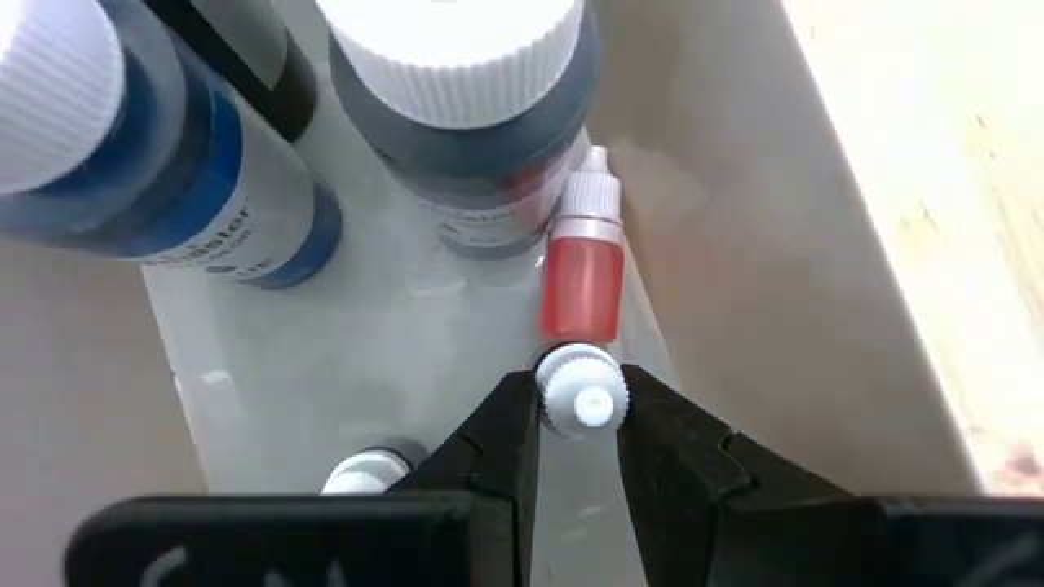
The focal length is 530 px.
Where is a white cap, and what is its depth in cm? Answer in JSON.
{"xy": [59, 41], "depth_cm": 5.5}
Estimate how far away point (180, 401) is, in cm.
13.7
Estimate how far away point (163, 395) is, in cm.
13.7
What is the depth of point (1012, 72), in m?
0.16
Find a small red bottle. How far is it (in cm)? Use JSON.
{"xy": [584, 247], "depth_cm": 12.3}
